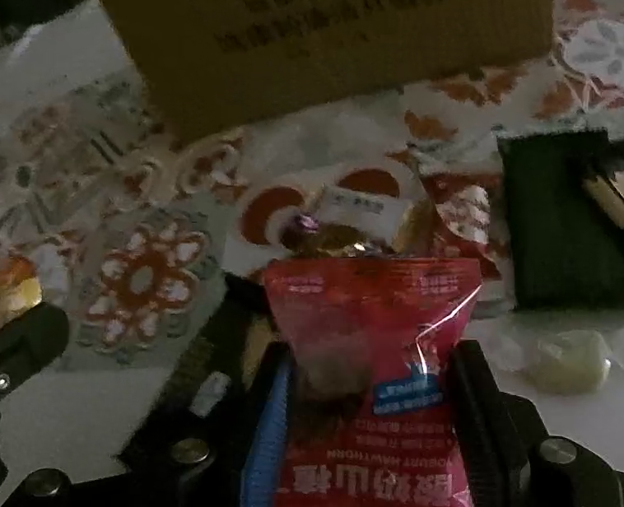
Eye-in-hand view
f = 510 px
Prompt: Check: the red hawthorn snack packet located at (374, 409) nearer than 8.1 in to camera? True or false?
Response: True.

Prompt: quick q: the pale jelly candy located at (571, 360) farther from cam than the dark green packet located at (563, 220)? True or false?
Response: False.

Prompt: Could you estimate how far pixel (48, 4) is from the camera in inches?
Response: About 57.7 in.

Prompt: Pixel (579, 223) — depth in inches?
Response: About 6.8 in.

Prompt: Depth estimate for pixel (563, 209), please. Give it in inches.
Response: About 7.0 in.

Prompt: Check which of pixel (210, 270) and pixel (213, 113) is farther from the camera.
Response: Pixel (213, 113).

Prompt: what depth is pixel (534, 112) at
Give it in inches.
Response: About 9.0 in.

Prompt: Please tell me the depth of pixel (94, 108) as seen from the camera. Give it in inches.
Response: About 15.1 in.

